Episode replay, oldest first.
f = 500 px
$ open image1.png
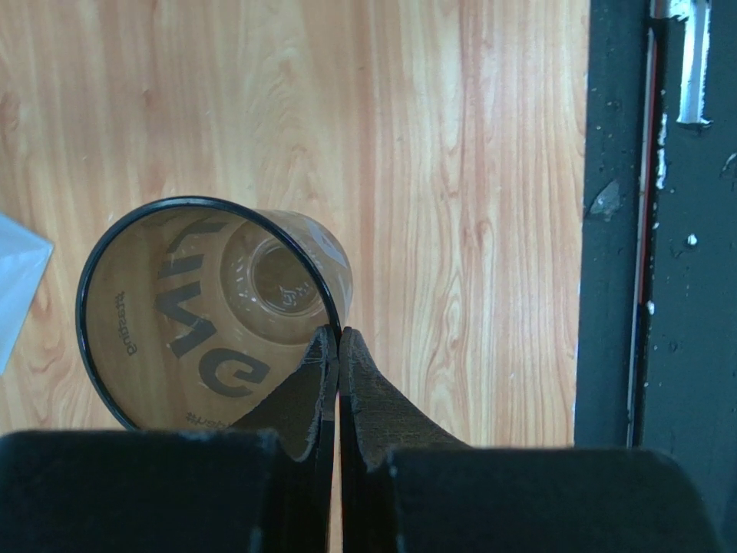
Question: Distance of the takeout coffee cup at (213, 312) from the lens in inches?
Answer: 7.6 inches

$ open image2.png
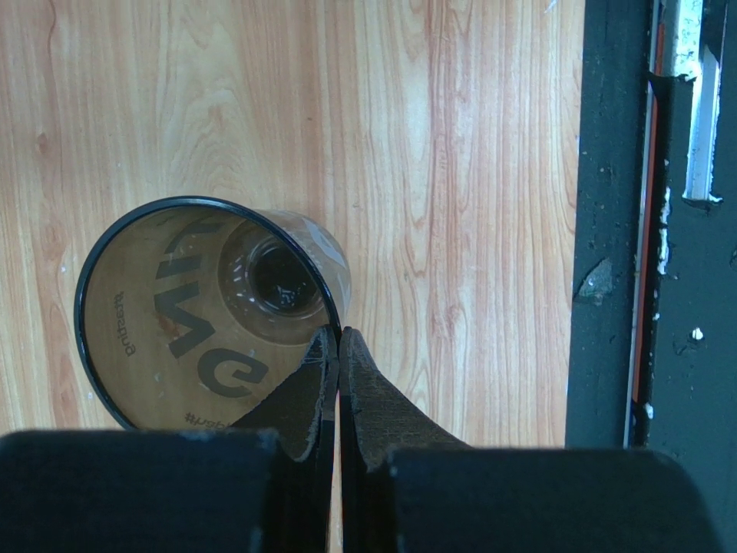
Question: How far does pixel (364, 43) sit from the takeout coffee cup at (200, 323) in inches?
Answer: 5.8 inches

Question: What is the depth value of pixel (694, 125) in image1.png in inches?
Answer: 11.1 inches

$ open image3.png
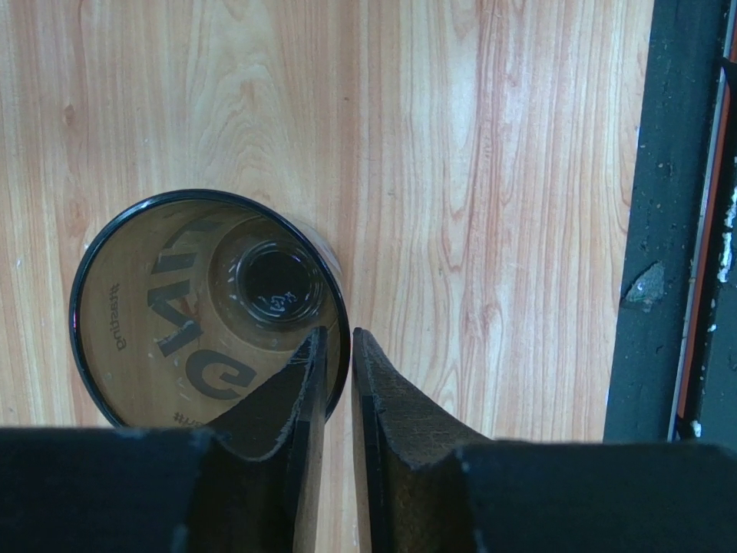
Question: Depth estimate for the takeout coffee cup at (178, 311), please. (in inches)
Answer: 7.3 inches

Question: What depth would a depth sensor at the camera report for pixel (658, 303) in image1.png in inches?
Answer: 11.8 inches

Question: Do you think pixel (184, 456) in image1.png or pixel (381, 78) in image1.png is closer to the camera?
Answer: pixel (184, 456) in image1.png

